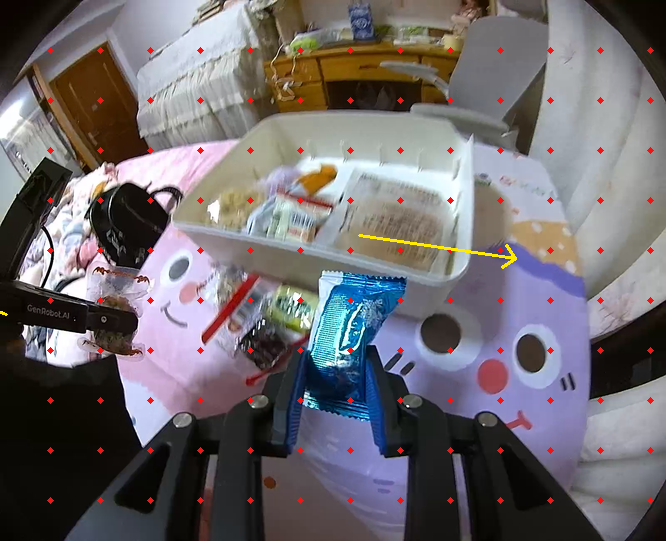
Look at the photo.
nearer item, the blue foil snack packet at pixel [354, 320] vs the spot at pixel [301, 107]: the blue foil snack packet at pixel [354, 320]
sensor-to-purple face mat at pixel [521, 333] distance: 197 millimeters
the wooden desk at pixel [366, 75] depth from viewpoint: 865 millimeters
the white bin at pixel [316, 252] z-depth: 180 millimeters
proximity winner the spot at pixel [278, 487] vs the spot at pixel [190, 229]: the spot at pixel [278, 487]
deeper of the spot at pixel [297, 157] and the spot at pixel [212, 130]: the spot at pixel [212, 130]
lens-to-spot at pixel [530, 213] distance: 262 millimeters
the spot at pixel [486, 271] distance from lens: 236 millimeters
